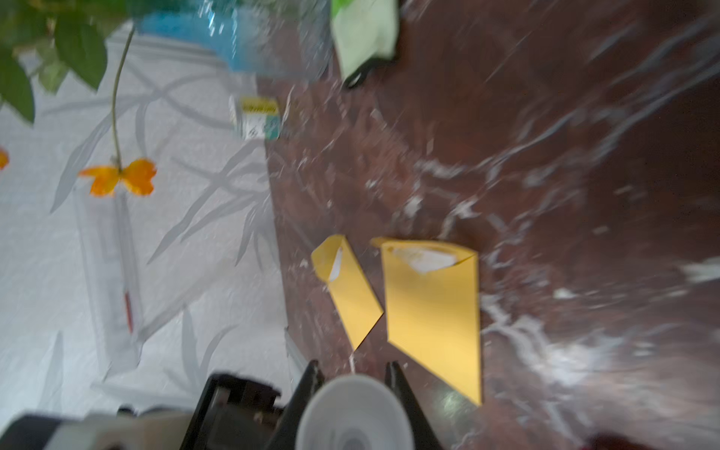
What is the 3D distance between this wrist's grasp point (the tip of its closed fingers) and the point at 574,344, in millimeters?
126

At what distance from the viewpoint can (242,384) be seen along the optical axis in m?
0.189

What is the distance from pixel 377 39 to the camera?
0.218 metres

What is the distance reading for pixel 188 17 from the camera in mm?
257

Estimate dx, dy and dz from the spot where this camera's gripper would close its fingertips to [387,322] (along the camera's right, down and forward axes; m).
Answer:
(0.041, 0.050, 0.190)

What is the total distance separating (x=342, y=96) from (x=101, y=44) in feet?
0.750

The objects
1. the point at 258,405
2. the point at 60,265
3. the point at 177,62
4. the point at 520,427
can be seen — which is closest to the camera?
the point at 520,427

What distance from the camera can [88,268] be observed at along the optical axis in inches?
22.51

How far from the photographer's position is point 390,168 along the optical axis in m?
0.247

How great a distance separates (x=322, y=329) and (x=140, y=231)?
50.4cm

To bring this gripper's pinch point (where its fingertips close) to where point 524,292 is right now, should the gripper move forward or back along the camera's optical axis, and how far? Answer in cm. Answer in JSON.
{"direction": "forward", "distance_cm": 5.9}

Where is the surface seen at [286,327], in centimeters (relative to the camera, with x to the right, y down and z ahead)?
(-20.0, 28.9, 78.0)

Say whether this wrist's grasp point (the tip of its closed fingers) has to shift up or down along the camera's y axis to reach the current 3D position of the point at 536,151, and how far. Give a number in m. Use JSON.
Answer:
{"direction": "up", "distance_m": 0.089}

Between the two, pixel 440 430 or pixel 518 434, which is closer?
pixel 518 434

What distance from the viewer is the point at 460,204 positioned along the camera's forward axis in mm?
184

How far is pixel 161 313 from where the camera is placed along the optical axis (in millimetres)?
637

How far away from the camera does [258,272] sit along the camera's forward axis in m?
0.741

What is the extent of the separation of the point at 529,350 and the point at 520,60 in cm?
15.8

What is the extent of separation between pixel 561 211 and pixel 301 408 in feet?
0.489

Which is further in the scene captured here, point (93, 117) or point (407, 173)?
point (93, 117)

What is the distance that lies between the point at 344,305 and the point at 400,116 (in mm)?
257

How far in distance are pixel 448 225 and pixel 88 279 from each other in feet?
2.548

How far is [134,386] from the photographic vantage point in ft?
2.027

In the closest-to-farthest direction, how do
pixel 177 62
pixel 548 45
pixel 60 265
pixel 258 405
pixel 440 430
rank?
pixel 548 45 < pixel 258 405 < pixel 440 430 < pixel 60 265 < pixel 177 62

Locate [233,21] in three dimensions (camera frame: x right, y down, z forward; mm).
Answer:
(-120, -194, 257)

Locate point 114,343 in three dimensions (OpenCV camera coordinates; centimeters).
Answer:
(-55.9, 25.9, 59.8)

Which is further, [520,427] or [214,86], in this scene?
[214,86]
